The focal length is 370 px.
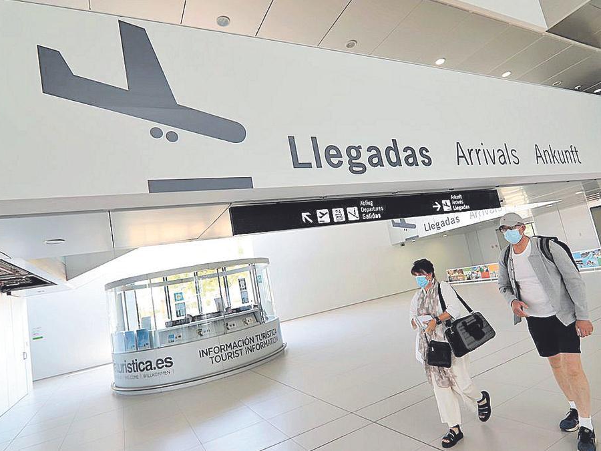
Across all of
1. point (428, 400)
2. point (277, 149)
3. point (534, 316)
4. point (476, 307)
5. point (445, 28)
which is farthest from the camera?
point (476, 307)

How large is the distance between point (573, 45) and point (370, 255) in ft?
44.1

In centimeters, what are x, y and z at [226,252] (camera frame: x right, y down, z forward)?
(-333, 122, 1698)

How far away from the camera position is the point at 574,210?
576 inches

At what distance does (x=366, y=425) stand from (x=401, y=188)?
2.66m

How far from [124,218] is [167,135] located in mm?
928

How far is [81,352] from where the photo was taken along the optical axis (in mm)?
13603

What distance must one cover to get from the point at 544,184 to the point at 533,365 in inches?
126

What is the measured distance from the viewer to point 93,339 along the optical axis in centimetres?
1380

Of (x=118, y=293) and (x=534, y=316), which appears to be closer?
(x=534, y=316)

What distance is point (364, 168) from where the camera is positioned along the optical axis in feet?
12.7

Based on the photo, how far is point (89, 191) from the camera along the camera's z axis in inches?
108

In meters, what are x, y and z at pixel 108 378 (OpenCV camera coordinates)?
(-5.40, 4.32, 10.69)

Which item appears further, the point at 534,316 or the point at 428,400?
the point at 428,400

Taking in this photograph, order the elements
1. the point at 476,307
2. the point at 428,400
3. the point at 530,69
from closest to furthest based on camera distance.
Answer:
the point at 428,400, the point at 530,69, the point at 476,307

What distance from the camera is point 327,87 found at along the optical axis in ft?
12.8

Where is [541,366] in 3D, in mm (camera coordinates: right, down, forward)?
(3052, 1784, 4502)

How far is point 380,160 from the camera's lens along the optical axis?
13.0 feet

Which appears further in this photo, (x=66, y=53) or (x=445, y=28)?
(x=445, y=28)

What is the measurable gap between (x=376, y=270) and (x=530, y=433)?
1672 cm

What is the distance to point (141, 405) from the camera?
6845 mm

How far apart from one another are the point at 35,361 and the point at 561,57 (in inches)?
693

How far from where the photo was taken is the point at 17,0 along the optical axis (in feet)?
9.51
